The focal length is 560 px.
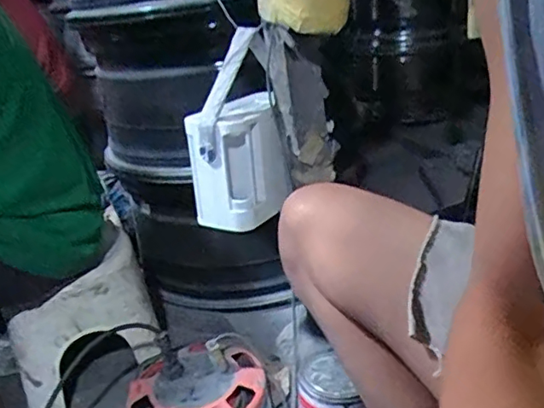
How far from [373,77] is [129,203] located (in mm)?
882

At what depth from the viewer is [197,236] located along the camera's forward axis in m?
1.043

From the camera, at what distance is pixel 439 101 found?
1.586 m

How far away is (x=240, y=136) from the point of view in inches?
28.97

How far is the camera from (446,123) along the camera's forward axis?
5.162ft

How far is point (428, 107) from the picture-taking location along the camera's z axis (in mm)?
1591

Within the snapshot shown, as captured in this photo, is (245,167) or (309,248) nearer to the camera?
(309,248)

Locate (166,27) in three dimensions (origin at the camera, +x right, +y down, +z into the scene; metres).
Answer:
(-0.162, -0.271, 0.864)

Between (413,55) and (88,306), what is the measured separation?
1227 mm

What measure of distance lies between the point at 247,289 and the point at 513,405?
80.8cm

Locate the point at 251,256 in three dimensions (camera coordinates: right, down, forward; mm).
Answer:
(-40, 101, 1079)

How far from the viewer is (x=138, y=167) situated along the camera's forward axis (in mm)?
1005

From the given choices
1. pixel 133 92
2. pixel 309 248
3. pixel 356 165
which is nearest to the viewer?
pixel 309 248

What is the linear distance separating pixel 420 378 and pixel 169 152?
24.43 inches

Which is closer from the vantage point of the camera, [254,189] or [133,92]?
[254,189]

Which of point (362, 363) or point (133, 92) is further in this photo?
point (133, 92)

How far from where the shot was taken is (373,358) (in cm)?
52.4

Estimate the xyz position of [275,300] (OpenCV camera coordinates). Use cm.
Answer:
(0.8, 19.1, 110.9)

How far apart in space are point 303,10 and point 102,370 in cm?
68.3

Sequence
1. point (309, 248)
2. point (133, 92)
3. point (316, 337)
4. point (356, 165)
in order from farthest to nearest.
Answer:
point (356, 165)
point (133, 92)
point (316, 337)
point (309, 248)

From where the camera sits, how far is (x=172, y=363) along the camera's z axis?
0.818 m

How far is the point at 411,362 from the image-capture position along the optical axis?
50.2 cm

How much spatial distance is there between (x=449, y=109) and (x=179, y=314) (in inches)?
37.31
